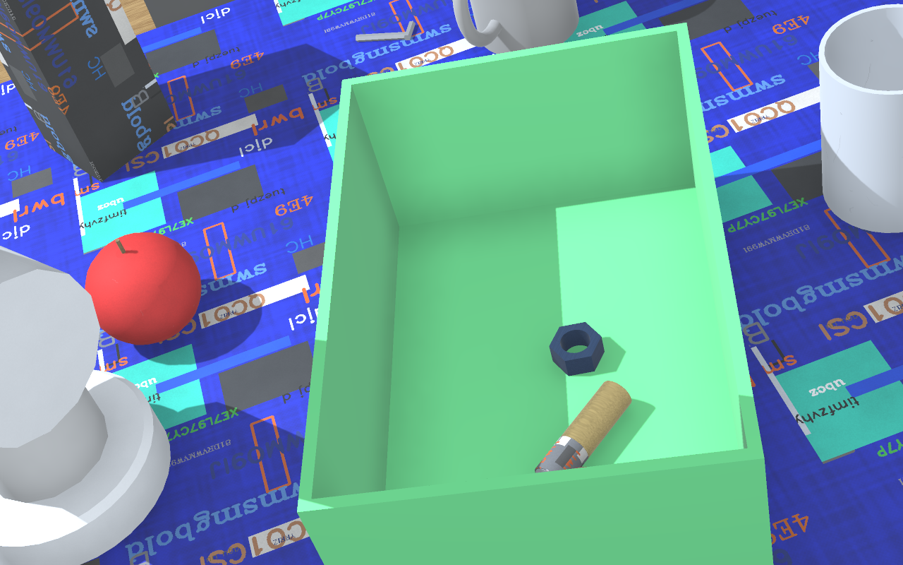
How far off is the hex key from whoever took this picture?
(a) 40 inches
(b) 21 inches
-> (a)
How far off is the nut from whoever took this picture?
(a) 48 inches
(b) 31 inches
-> (b)
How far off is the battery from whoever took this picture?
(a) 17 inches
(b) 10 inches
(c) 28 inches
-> (c)
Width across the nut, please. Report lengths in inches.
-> 1 inch.
